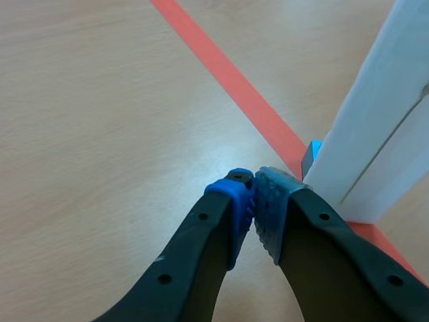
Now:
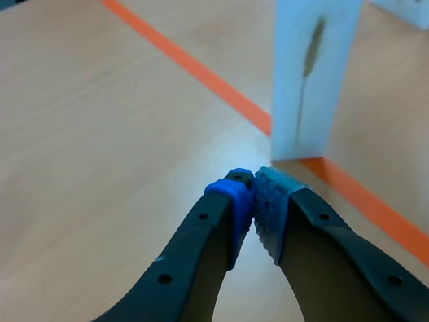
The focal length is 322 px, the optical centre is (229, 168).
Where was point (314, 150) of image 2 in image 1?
[363, 220]
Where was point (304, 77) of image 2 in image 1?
[418, 102]
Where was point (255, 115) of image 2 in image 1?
[273, 136]
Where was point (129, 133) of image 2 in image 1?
[66, 121]
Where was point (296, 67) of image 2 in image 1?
[415, 79]
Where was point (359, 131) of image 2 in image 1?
[427, 198]
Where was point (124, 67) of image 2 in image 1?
[88, 16]
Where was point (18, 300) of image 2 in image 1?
out of view
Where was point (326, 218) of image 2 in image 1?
on the gripper
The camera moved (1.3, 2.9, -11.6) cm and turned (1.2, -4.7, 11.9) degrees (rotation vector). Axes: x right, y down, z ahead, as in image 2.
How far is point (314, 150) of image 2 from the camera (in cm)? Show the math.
In image 1: (363, 220)
Lens distortion: small
Corrected for the turn = (363, 220) rotated by (-1.2, 4.7, -11.9) degrees = (404, 196)
Disparity in x = 404 - 314 = 90 px
Pixels from centre = 404 - 229 = 175 px
Depth = (focal length * move right - pixels from centre * move ahead) / disparity = (322 * 1.3 - 175 * (-11.6)) / 90 = (418.6 - (-2030)) / 90 = 2448.6 / 90 = 27.2 cm
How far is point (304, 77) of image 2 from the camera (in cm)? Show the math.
In image 1: (418, 102)
Lens distortion: small
Corrected for the turn = (418, 102) rotated by (-1.2, 4.7, -11.9) degrees = (436, 64)
Disparity in x = 436 - 304 = 132 px
Pixels from centre = 436 - 229 = 207 px
Depth = (focal length * move right - pixels from centre * move ahead) / disparity = (322 * 1.3 - 207 * (-11.6)) / 132 = (418.6 - (-2401.2)) / 132 = 2819.8 / 132 = 21.4 cm
